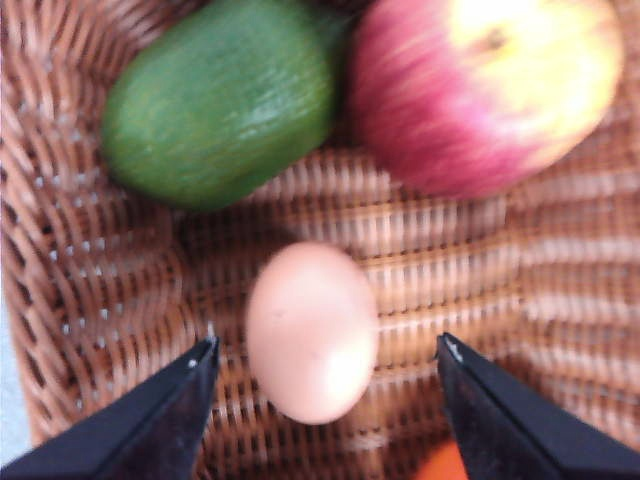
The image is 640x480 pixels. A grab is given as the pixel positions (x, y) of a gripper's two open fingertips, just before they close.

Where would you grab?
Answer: [[219, 322], [396, 319]]

